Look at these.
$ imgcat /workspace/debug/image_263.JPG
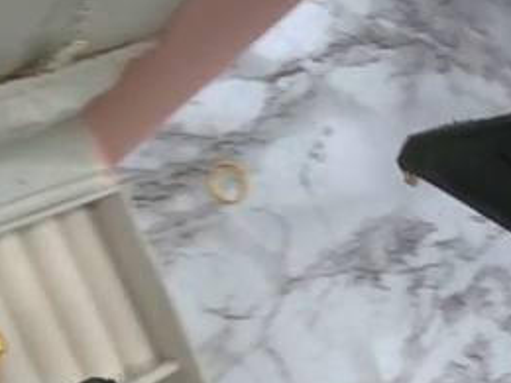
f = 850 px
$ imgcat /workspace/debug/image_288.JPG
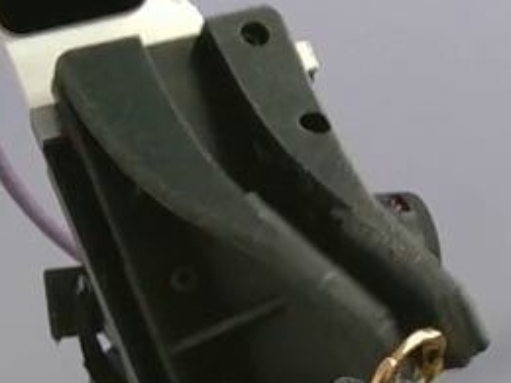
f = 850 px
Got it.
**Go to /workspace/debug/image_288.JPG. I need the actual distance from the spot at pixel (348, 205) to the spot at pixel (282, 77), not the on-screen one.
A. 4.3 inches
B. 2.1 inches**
B

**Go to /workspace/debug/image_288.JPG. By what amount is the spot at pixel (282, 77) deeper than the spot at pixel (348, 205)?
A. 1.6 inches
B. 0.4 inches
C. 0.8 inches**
A

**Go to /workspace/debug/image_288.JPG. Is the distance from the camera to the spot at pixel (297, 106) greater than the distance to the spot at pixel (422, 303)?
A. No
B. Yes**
B

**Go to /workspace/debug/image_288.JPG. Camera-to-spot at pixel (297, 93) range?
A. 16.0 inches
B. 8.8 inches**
B

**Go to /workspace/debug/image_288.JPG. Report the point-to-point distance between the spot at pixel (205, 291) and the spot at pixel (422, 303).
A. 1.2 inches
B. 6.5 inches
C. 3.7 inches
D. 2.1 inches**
D

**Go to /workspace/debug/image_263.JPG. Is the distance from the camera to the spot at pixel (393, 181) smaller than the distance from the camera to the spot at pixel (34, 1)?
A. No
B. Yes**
A

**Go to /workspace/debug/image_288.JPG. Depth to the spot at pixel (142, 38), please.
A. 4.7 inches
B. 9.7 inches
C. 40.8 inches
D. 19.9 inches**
B

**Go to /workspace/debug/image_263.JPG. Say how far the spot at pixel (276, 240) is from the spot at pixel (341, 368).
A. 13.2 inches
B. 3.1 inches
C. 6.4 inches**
B

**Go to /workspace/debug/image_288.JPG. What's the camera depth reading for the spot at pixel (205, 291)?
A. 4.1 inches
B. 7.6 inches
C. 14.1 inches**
B

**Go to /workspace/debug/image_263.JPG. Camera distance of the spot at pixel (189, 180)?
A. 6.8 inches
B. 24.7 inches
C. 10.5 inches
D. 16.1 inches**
D

